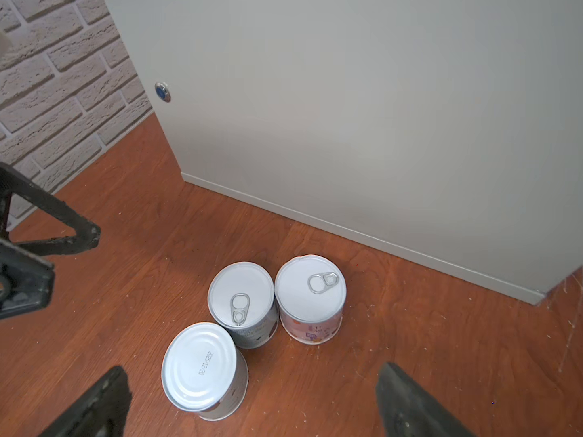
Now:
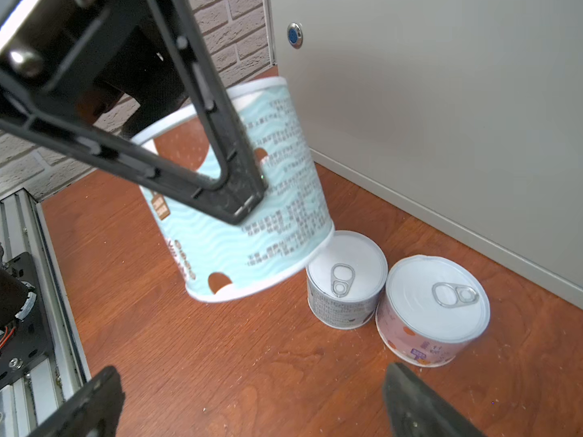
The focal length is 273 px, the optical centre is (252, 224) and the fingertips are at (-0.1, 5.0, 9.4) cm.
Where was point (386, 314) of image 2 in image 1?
[282, 314]
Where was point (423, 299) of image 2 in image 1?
[303, 293]
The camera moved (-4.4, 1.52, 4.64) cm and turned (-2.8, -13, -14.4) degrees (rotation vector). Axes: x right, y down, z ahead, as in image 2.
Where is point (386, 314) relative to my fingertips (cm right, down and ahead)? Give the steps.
In image 1: (282, 314)
Lens distortion: small
Corrected for the turn = (282, 314) rotated by (2.8, 13, 14.4) degrees = (323, 316)
Disparity in x = 323 − 386 = -63 px
Pixels from centre = 323 − 252 = 71 px
Depth = (focal length × move right − pixels from centre × move ahead) / disparity = (273 × (-4.4) − 71 × 4.64) / (-63) = (-1201.2 − 329.44) / (-63) = -1530.64 / (-63) = 24.3 cm
Right of the camera ≈ 12.1 cm
Down from the camera ≈ 7.6 cm
From the fingertips = (right, down, depth) − fingertips = (12.1, 7.6, 24.3) − (-0.1, 5.0, 9.4) = (12.2, 2.6, 14.9) cm
Between the fingers? no
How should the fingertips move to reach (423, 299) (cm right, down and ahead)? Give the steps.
In image 1: (303, 293)
Lens distortion: small
Corrected for the turn = (303, 293) rotated by (2.8, 13, 14.4) degrees = (351, 302)
Disparity in x = 351 − 423 = -72 px
Pixels from centre = 351 − 252 = 99 px
Depth = (focal length × move right − pixels from centre × move ahead) / disparity = (273 × (-4.4) − 99 × 4.64) / (-72) = (-1201.2 − 459.36) / (-72) = -1660.56 / (-72) = 23.1 cm
Right of the camera ≈ 14.6 cm
Down from the camera ≈ 6.0 cm
From the fingertips = (right, down, depth) − fingertips = (14.6, 6.0, 23.1) − (-0.1, 5.0, 9.4) = (14.7, 1.0, 13.7) cm
Between the fingers? no
